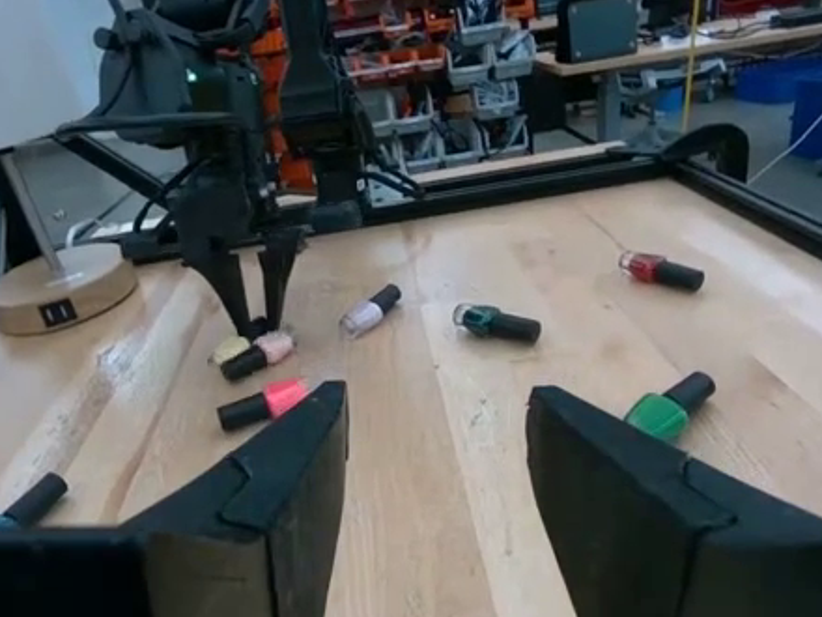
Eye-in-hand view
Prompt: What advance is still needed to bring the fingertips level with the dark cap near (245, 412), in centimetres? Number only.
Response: 23.1

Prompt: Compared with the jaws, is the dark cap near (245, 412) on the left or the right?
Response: left

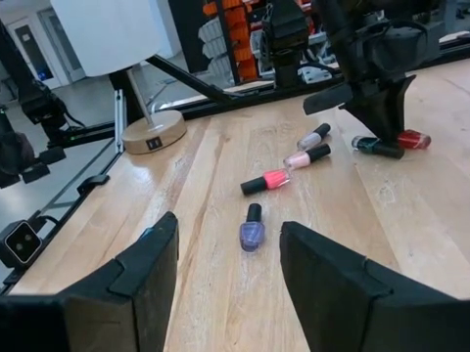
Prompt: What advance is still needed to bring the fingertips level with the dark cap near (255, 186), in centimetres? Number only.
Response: 27.5

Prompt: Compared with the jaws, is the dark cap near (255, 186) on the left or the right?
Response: right

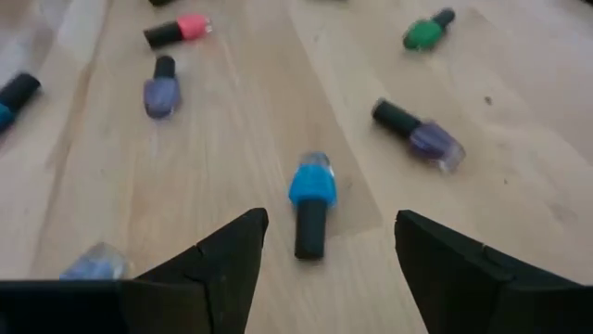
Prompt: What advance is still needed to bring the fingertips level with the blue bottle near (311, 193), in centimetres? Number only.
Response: 5.0

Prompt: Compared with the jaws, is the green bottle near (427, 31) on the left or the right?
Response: right

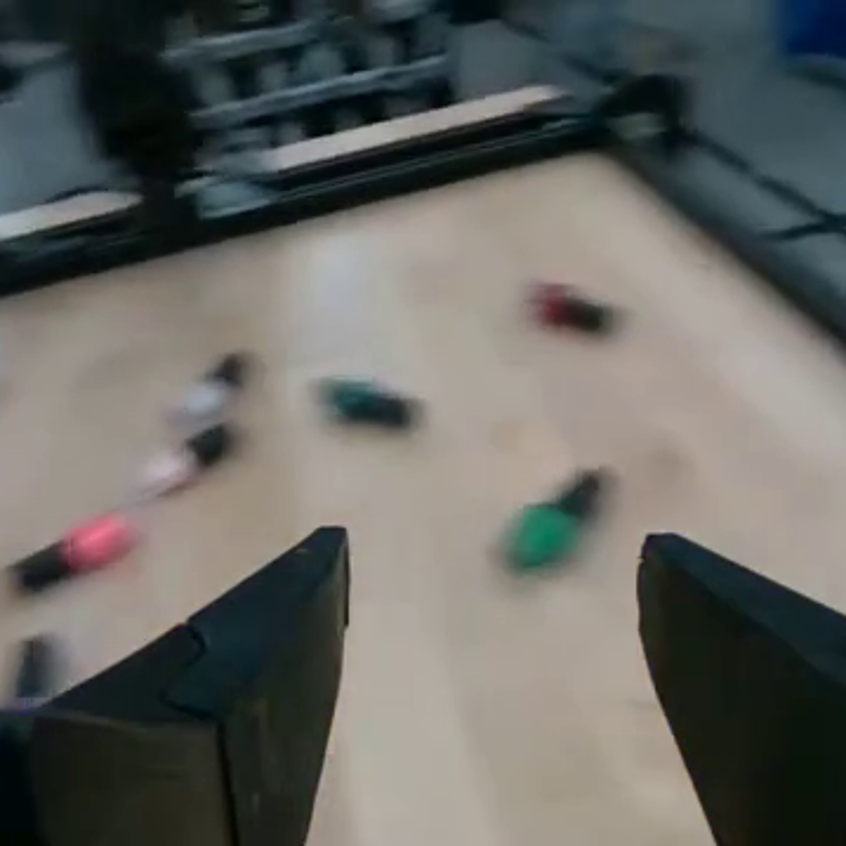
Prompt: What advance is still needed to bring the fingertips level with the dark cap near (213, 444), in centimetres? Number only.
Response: 28.9

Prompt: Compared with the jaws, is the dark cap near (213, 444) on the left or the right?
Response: left

